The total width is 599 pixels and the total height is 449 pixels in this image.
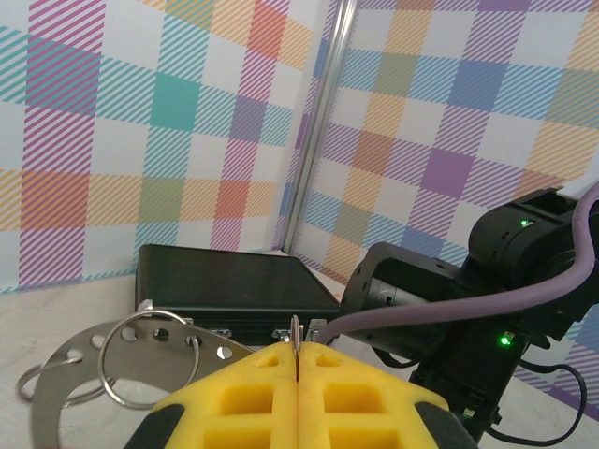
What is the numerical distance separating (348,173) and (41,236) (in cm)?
63.9

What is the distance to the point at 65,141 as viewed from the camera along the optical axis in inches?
20.82

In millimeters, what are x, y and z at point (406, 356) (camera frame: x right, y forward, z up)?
(76, 249, -89)

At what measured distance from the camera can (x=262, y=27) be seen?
0.724 m

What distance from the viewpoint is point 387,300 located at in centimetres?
23.7

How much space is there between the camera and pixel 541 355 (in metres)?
0.662

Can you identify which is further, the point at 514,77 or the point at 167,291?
the point at 514,77

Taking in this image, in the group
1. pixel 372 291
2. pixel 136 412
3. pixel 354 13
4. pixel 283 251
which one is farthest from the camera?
pixel 283 251

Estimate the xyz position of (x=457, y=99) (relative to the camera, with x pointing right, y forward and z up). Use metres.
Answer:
(0.328, 0.735, 0.254)

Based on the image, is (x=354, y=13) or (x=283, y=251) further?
(x=283, y=251)

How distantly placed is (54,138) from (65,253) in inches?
7.09

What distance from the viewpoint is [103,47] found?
52.5 centimetres

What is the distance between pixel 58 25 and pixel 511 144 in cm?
75.2

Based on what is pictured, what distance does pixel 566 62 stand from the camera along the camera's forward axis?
0.621 meters

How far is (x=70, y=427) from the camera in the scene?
33.7 cm

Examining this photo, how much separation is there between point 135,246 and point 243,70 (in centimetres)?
39.9

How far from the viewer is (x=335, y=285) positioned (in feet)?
2.661
